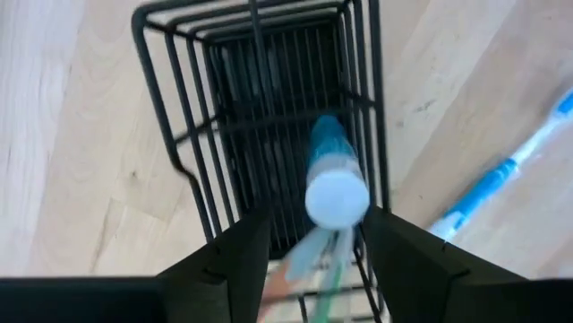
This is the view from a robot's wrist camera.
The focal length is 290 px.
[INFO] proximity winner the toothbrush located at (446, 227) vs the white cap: The white cap.
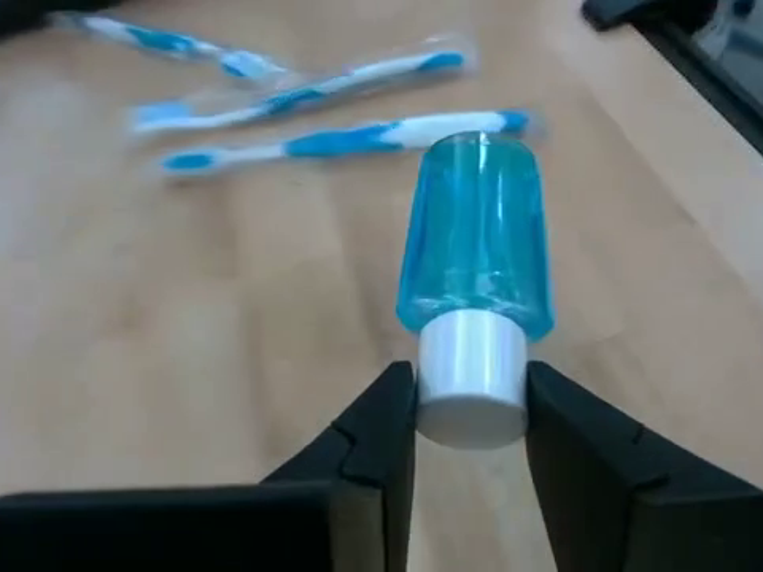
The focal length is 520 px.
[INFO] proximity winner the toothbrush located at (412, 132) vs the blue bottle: The blue bottle.
